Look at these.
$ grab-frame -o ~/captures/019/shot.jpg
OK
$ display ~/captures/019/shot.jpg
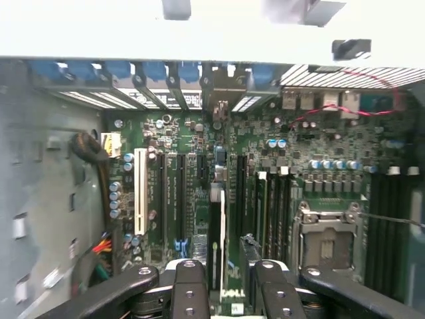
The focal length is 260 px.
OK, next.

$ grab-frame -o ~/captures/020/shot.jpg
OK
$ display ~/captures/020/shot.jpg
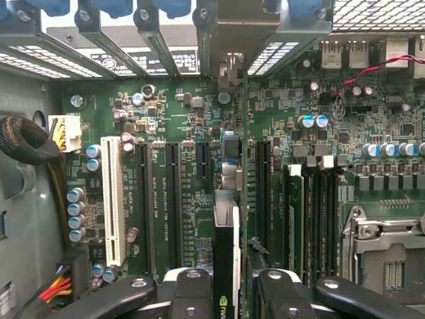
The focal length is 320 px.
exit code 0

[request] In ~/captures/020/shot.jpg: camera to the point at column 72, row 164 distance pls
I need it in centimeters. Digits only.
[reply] 22.0
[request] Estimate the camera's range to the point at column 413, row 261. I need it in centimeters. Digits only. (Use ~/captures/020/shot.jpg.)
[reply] 23.2
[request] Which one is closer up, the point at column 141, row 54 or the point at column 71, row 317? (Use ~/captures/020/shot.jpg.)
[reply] point at column 71, row 317
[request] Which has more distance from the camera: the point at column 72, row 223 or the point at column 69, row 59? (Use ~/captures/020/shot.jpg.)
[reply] point at column 72, row 223
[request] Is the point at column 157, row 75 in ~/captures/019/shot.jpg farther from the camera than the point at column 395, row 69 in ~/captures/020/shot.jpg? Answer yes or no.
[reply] no
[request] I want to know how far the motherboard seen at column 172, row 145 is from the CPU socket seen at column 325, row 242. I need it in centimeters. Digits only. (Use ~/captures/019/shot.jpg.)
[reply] 19.2
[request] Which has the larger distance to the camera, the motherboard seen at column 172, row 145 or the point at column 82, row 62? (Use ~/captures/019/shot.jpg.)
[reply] motherboard seen at column 172, row 145
